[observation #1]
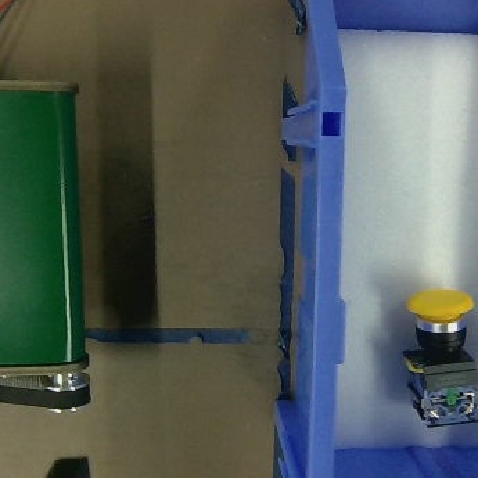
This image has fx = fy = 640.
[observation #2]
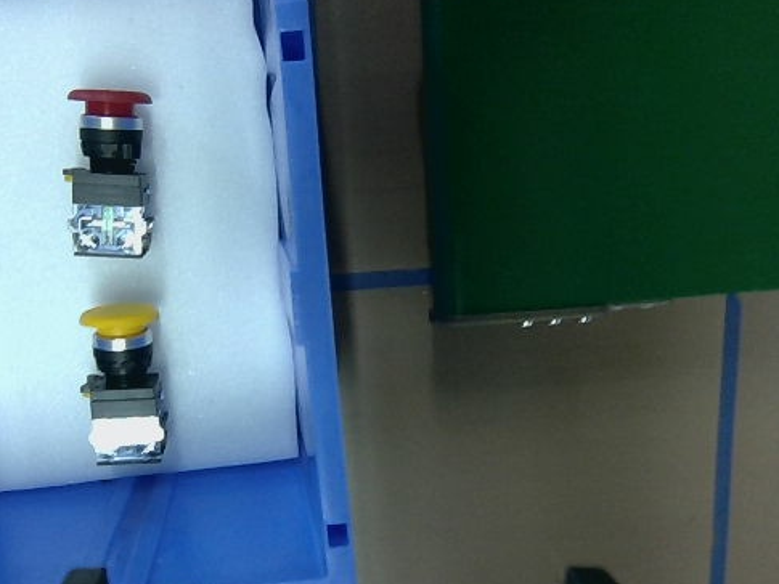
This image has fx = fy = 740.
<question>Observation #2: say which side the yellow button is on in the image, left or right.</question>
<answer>left</answer>
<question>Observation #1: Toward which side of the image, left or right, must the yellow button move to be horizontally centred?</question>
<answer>left</answer>
